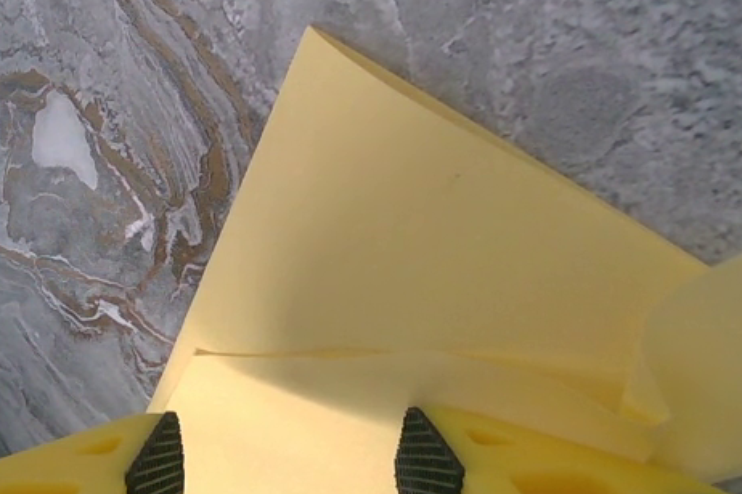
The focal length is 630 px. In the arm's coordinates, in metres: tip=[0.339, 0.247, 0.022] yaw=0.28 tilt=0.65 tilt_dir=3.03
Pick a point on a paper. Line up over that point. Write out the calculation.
Paper: pixel (416, 249)
Spot straight below the gripper: (326, 413)
Offset right in the image ≈ 0.016 m
Offset up in the image ≈ 0.029 m
Image right, in the arm's axes = (cos(yaw), sin(yaw)) = (cos(0.28), sin(0.28)) = (0.961, 0.276)
Image up, in the arm's axes = (-sin(yaw), cos(yaw)) = (-0.276, 0.961)
Move = offset right · image right + offset up · image up = 0.016 · (0.961, 0.276) + 0.029 · (-0.276, 0.961) = (0.007, 0.032) m
Target = tip + move = (0.339, 0.247) + (0.007, 0.032) = (0.346, 0.279) m
Distance to move = √(0.007² + 0.032²) = 0.033 m
Lined up before the move (within 0.02 m)? 0.033 ≥ 0.02, so no
